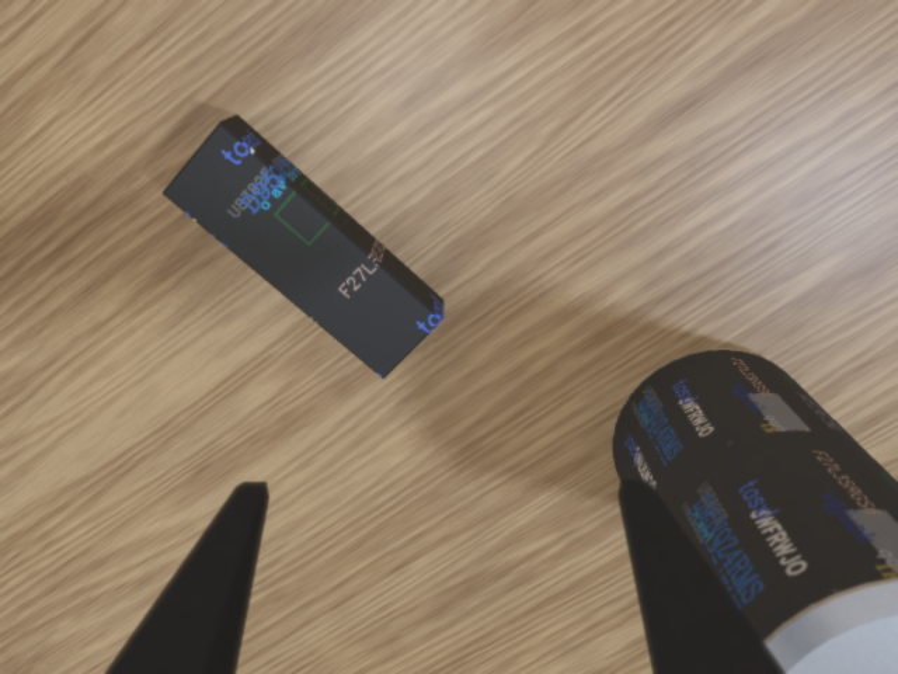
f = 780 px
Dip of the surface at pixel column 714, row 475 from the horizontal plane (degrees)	90 deg
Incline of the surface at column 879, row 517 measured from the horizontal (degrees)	90 deg
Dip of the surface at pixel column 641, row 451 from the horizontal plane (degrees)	90 deg
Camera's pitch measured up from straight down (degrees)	21 deg
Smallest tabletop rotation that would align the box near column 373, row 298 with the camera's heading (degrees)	46 deg
